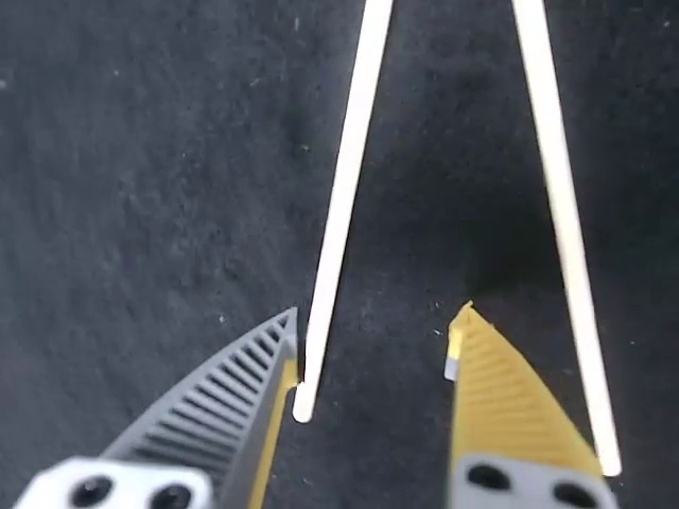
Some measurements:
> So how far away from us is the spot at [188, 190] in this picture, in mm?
175 mm
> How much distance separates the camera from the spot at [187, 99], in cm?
16.5 cm
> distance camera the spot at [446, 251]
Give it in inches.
6.5 in
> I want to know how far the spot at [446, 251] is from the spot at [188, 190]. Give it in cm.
9.5 cm
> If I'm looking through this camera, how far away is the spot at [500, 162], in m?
0.155 m
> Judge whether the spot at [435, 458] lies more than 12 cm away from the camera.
yep
